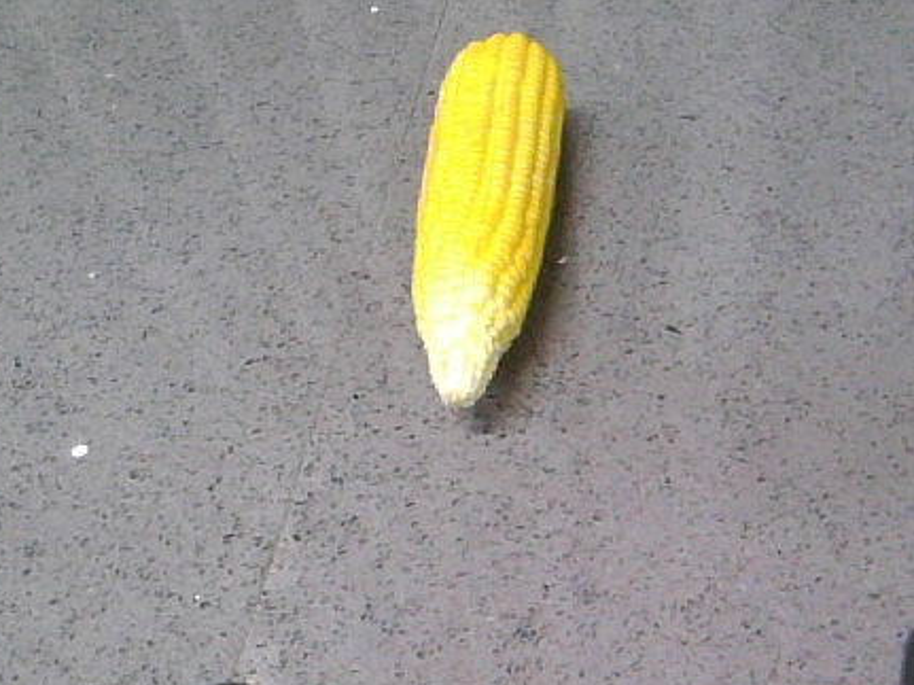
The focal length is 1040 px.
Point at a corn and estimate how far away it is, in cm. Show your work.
Pixel: (486, 194)
Edge pixels: (419, 208), (547, 231)
Apparent span = √((547 - 419)² + (231 - 208)²) = 130 px
Physical span ≈ 4.6 cm
Depth = focal length · physical span / apparent span = 1040 · 4.6 / 130 = 36.8 cm
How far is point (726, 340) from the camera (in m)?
0.378
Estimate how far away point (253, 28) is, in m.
0.526
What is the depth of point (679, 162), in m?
0.443
